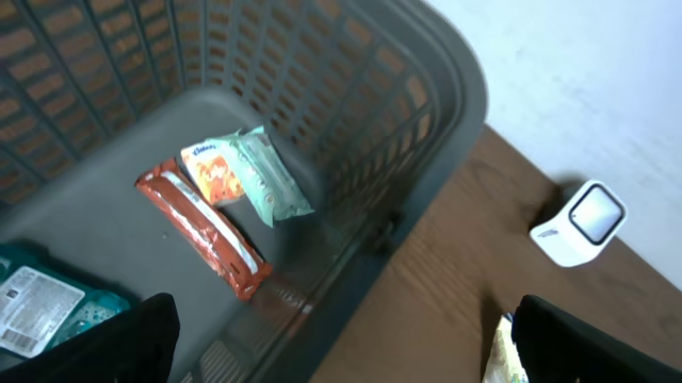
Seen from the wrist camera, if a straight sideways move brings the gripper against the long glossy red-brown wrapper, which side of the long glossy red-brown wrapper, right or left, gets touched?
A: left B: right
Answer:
B
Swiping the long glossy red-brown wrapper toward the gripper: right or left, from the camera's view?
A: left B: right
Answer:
B
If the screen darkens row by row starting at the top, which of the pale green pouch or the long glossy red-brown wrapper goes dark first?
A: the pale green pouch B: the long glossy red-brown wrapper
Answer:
A
